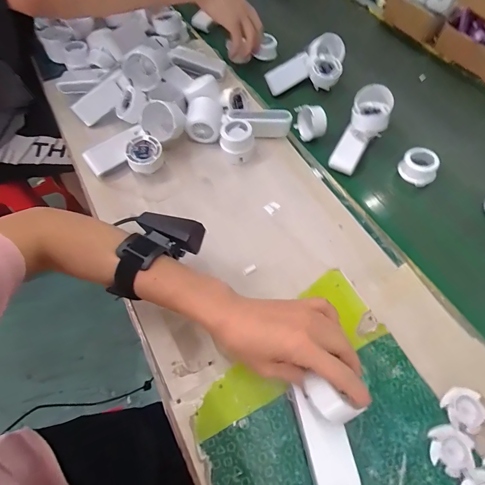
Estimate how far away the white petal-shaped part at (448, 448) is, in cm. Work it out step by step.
Opposite edges: (450, 424), (450, 476)
True size ≈ 5.0 cm
Apparent size = 476 - 424 = 52 px
Focal length ≈ 320 px
Depth = focal length × true size / apparent size = 320 × 5.0 / 52 = 30.8 cm
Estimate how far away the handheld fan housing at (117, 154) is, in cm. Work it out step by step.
Opposite edges: (82, 155), (162, 155)
True size ≈ 12.4 cm
Apparent size = 162 - 82 = 80 px
Depth = focal length × true size / apparent size = 320 × 12.4 / 80 = 49.6 cm
